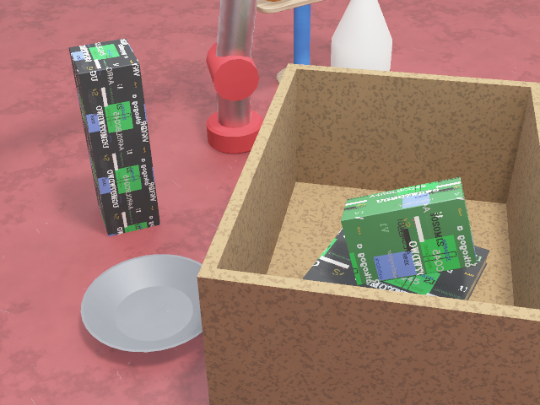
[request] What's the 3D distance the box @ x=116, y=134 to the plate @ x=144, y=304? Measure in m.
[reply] Roughly 0.194 meters
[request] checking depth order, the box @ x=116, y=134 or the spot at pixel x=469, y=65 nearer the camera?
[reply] The box @ x=116, y=134
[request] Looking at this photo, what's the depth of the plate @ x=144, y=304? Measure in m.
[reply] Roughly 0.822 meters
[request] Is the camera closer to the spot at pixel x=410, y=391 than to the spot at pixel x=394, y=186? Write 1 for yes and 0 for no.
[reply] 1
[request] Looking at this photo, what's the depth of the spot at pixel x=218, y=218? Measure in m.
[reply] Roughly 0.951 meters
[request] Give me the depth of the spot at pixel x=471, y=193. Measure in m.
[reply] Roughly 0.964 meters
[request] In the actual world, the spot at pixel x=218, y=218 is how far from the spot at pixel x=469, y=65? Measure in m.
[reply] Roughly 0.593 meters
